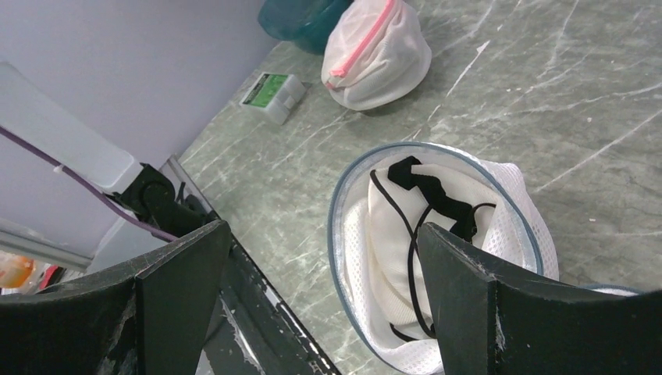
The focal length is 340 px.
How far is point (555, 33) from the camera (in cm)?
40.0
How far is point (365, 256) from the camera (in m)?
0.272
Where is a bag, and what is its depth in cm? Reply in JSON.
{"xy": [378, 54], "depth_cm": 41.2}
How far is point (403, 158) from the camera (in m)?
0.283
